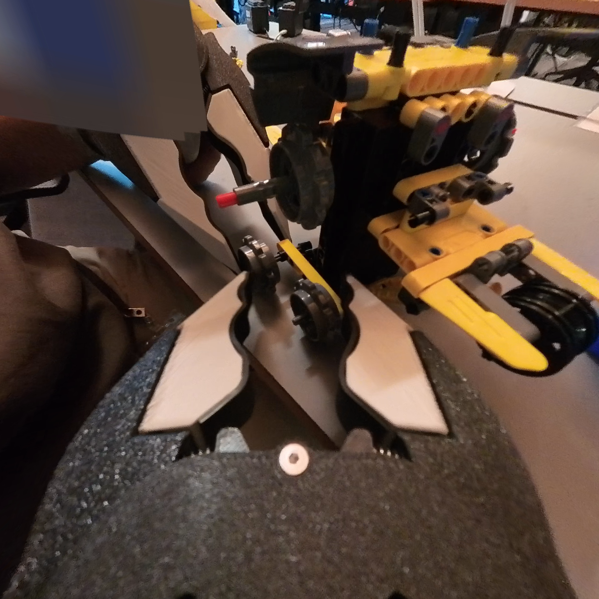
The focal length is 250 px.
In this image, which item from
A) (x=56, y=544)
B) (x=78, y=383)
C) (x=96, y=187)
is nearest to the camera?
(x=56, y=544)

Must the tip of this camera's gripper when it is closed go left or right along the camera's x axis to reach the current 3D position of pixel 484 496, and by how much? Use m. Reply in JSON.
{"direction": "right", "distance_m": 0.037}

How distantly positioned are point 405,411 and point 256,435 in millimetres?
97

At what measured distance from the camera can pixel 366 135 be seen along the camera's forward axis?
9.0 cm

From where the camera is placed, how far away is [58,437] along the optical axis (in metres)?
0.194

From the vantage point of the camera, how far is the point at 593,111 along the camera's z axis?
0.390 m

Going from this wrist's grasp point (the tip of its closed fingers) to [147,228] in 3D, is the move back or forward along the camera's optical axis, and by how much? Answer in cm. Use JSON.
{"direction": "forward", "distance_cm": 6.5}

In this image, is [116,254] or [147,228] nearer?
[147,228]

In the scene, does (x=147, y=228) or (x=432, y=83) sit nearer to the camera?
(x=432, y=83)

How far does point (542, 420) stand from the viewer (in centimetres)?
13.2

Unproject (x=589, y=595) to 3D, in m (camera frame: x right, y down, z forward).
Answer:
(0.111, 0.113, 0.096)

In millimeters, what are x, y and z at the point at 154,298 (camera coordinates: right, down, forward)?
(-194, -1, 337)

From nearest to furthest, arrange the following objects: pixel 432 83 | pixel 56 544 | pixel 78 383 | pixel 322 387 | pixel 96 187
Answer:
1. pixel 56 544
2. pixel 432 83
3. pixel 322 387
4. pixel 78 383
5. pixel 96 187

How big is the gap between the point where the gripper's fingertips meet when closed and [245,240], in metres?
0.041

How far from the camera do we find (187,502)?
4.6cm

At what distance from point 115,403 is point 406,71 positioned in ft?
0.430

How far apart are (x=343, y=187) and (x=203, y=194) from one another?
0.188 metres

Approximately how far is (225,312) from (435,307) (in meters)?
0.076

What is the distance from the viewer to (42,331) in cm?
19.0

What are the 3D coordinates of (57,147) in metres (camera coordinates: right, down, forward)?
(-0.228, -0.143, 0.236)

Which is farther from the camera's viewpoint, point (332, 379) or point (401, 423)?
point (332, 379)

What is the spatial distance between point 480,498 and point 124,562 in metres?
0.064

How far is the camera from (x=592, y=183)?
0.887 feet

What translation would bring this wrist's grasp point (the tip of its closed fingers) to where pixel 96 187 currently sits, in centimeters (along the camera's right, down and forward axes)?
(-20.5, -9.9, 10.1)

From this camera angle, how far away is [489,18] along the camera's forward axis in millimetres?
1216

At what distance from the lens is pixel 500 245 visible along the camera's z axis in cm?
9.8

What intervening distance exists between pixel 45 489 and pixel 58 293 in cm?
15.1
